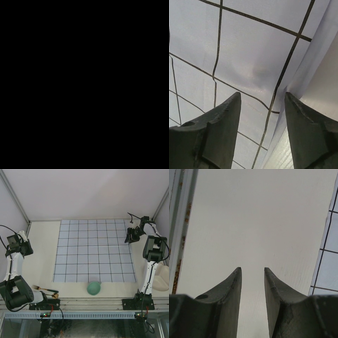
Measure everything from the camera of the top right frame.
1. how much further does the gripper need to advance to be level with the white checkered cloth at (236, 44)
about 4.7 cm
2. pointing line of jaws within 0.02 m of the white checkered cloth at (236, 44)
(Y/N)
N
